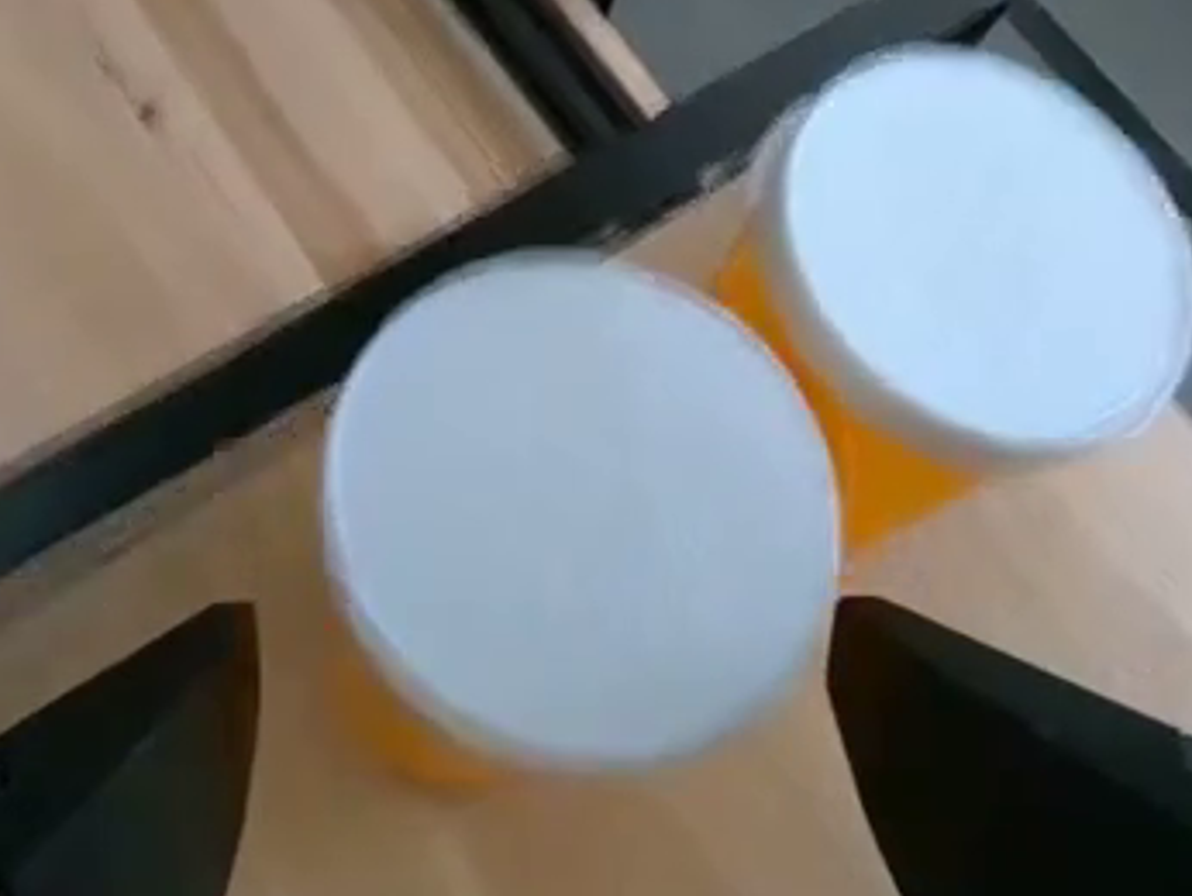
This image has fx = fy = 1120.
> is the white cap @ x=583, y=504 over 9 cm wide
no
